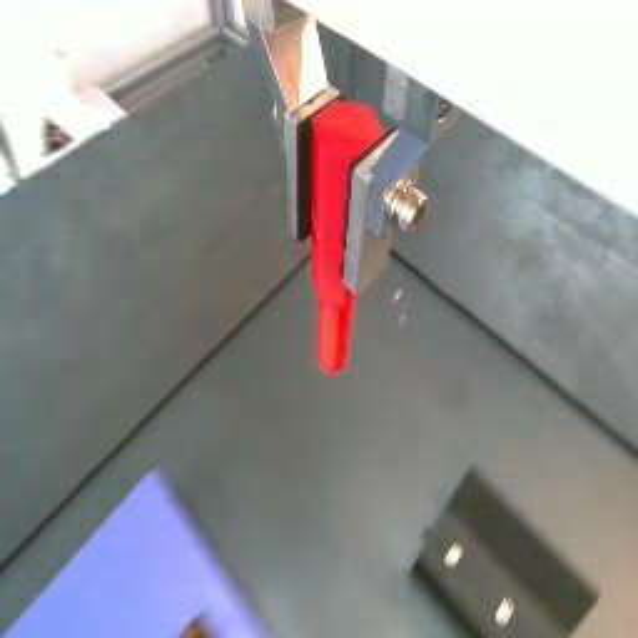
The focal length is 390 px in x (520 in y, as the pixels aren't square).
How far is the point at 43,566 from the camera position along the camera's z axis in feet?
1.171

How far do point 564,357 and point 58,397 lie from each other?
1.740ft

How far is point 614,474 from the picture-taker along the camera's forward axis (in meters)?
0.396

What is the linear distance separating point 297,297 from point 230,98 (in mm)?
196

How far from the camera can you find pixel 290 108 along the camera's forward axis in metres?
0.127

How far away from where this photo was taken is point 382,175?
0.112m

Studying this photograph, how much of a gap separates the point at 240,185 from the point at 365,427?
0.257m

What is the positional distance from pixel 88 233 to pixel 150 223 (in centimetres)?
6.0

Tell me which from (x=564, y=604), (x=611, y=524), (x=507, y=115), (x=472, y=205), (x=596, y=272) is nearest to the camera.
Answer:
(x=507, y=115)

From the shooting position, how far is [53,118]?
0.461 metres

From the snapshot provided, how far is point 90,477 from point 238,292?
8.42 inches

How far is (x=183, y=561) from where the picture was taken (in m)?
0.309

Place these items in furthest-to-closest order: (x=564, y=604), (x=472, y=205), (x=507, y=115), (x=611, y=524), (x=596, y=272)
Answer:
(x=472, y=205) → (x=596, y=272) → (x=611, y=524) → (x=564, y=604) → (x=507, y=115)

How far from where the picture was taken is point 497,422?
0.423 m

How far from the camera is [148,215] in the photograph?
41.4 cm

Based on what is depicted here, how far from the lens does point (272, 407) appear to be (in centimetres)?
43.2

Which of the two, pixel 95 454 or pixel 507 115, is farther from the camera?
pixel 95 454

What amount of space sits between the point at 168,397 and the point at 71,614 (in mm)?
178

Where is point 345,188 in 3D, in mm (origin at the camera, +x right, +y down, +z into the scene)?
(11, -33, 129)

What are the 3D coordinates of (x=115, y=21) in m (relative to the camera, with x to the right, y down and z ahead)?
(-0.373, -0.430, 0.737)

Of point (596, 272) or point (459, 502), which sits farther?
point (596, 272)

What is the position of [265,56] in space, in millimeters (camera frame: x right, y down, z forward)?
(-14, -62, 120)
